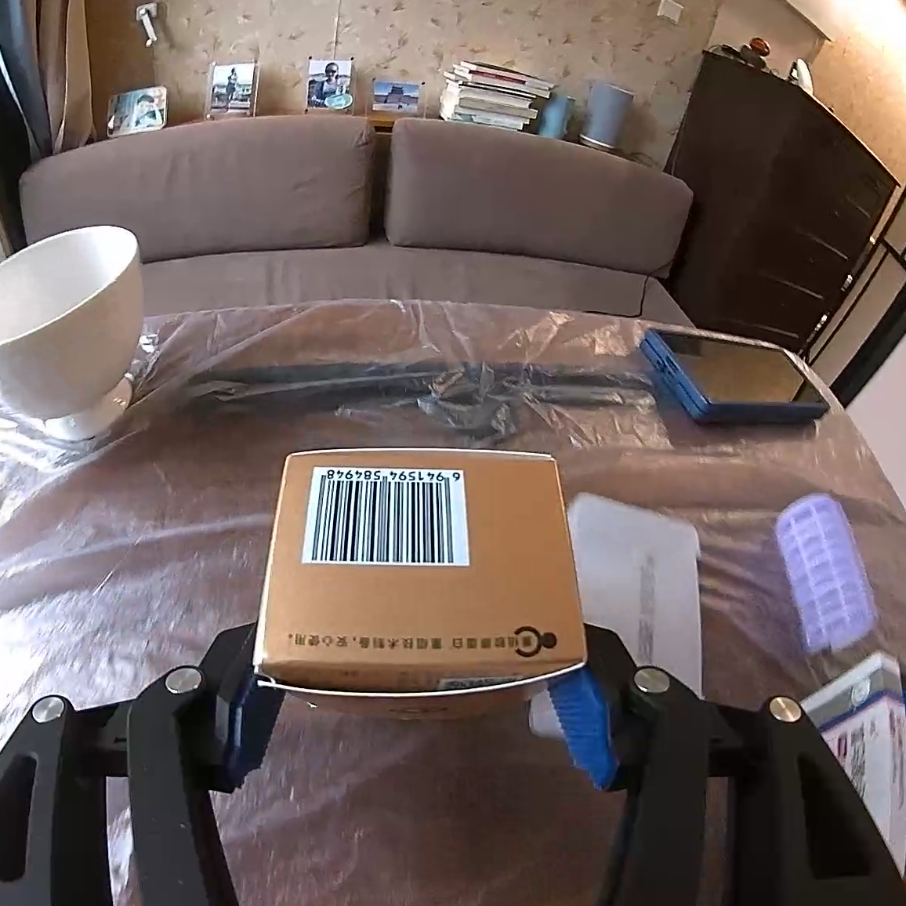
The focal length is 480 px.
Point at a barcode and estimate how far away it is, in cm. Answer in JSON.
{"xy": [387, 518], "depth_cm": 8.0}
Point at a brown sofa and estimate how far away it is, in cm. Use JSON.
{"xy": [356, 190], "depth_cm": 102.5}
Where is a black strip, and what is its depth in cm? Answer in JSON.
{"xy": [419, 382], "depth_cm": 21.5}
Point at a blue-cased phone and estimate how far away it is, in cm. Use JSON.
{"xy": [731, 378], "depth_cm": 23.9}
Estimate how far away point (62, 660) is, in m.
0.12
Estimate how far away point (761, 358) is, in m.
0.27
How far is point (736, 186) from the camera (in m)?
1.03
